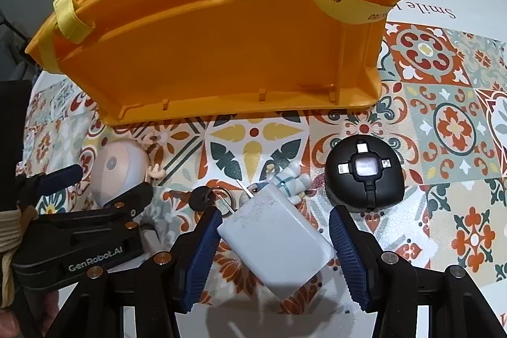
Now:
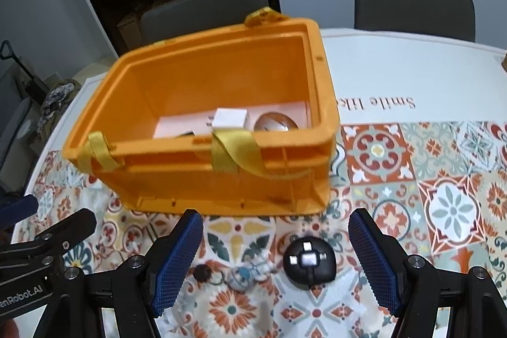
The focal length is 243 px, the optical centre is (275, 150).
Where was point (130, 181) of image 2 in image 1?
[109, 78]
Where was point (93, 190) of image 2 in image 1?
[74, 117]
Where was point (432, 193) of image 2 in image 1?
[491, 104]
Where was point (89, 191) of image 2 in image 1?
[70, 120]
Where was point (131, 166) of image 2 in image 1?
[105, 33]
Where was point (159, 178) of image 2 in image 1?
[144, 57]
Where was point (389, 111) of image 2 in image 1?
[430, 16]
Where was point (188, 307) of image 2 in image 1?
hidden
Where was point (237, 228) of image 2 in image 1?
[254, 133]
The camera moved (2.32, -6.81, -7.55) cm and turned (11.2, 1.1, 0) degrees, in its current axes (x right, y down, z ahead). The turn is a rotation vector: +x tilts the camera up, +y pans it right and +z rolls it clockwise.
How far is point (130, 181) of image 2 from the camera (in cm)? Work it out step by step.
Same point in image 1: (109, 78)
Lens distortion: too large to triangulate
Estimated depth ~ 24.7 cm
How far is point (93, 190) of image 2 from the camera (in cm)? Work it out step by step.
Same point in image 1: (74, 117)
Lens distortion: too large to triangulate
Estimated depth ~ 33.9 cm
